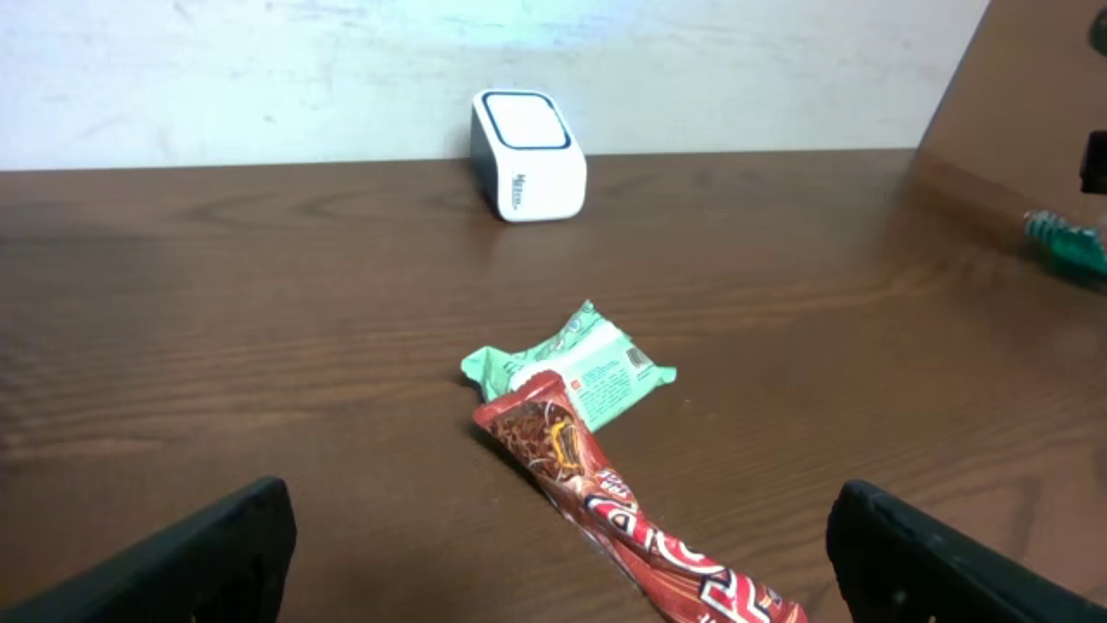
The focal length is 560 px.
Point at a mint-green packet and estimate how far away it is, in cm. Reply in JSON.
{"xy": [609, 372], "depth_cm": 33.9}
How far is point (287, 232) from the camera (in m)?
0.460
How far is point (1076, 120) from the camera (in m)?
0.769
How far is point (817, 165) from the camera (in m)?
0.813
